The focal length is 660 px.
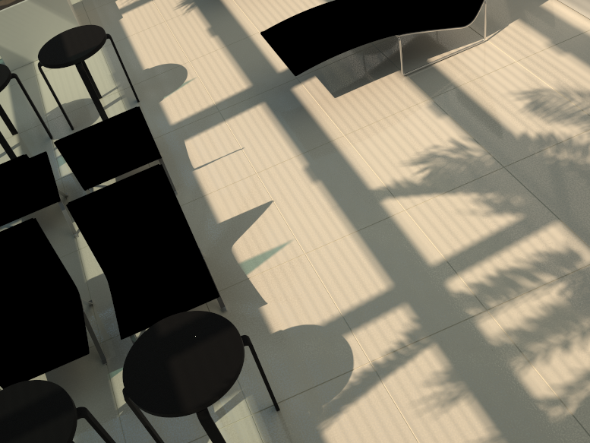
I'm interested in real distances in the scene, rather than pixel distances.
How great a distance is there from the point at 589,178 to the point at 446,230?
3.52 feet

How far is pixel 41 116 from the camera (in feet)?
24.2

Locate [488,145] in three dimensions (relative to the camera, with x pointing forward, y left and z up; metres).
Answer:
(5.44, -1.51, 0.57)

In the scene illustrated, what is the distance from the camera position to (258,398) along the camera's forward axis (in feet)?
13.4

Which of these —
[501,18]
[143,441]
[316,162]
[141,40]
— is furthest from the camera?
[141,40]

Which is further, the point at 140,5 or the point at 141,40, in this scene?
the point at 140,5

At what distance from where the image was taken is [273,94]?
6662 mm

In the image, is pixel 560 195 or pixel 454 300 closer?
pixel 454 300

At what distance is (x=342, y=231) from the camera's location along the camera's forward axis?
507 cm

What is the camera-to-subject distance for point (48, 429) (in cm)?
330

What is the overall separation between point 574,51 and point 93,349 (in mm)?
4706

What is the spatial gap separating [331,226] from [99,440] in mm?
2307

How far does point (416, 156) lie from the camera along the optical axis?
5523 mm

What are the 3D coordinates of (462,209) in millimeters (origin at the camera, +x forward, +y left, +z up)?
(4973, -1220, 76)

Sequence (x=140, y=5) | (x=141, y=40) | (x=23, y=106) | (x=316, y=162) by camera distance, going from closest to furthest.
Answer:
1. (x=316, y=162)
2. (x=23, y=106)
3. (x=141, y=40)
4. (x=140, y=5)

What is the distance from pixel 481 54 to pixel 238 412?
4.07 metres

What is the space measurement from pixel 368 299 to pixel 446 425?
111 centimetres

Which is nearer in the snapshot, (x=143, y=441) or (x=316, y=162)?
(x=143, y=441)

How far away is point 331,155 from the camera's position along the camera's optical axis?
19.0 ft

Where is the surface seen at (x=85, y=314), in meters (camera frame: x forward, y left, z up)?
(4.62, 1.49, -0.65)

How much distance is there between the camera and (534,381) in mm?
3800

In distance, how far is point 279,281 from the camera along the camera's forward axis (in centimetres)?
482

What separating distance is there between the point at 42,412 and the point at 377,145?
3.51 m
